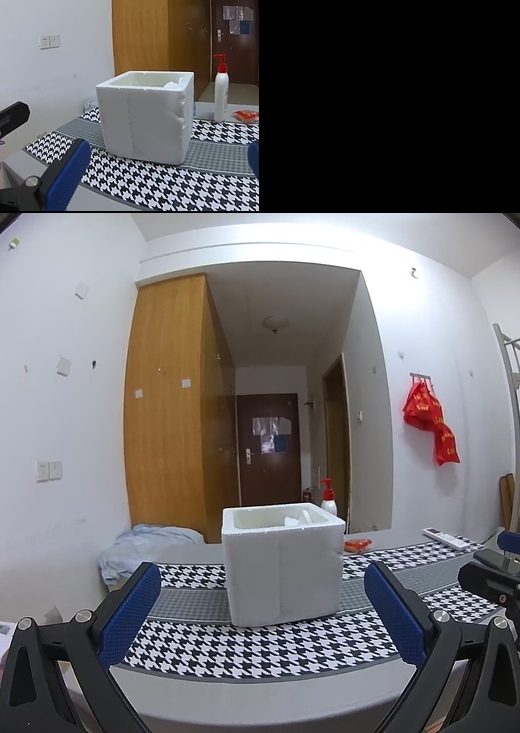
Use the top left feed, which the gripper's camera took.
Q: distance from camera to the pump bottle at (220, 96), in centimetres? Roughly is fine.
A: 49 cm
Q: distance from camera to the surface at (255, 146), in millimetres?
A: 90 mm
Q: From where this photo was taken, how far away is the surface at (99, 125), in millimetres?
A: 593 mm
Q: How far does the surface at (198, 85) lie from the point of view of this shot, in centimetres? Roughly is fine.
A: 282 cm
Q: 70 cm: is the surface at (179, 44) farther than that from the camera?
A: Yes
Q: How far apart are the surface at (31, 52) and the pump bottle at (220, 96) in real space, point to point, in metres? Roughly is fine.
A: 1.16 m
